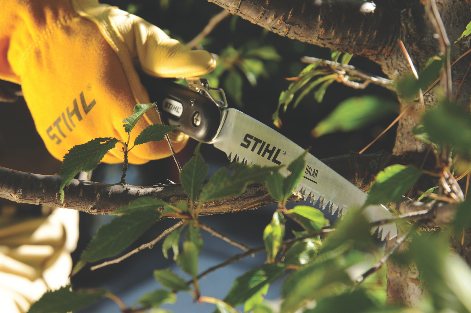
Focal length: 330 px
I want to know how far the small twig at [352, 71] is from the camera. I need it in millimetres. Its depth is about 302 mm.
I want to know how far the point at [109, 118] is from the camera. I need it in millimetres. Its depth is about 275 mm.
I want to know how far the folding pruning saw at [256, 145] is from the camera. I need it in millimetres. Its depth is about 257 mm.
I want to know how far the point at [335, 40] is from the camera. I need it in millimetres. Its depth is about 270 mm.
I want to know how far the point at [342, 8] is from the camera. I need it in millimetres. Its depth is about 263 mm.
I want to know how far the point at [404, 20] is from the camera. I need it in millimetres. Its depth is about 271 mm.
